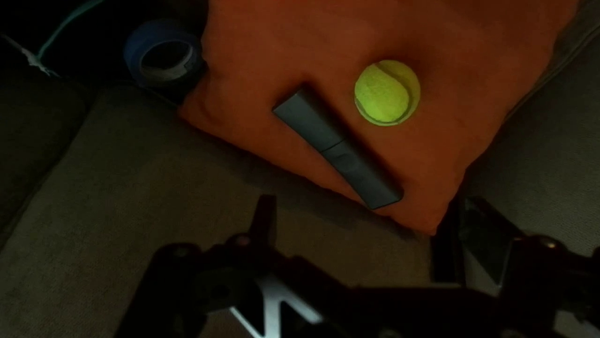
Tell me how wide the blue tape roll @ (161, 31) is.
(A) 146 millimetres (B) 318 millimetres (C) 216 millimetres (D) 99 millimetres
D
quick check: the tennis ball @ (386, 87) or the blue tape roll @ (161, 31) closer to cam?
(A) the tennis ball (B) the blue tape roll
A
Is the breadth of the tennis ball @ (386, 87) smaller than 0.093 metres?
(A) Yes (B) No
A
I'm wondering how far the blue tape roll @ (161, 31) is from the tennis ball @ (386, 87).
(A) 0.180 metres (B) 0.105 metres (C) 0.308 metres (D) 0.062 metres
C
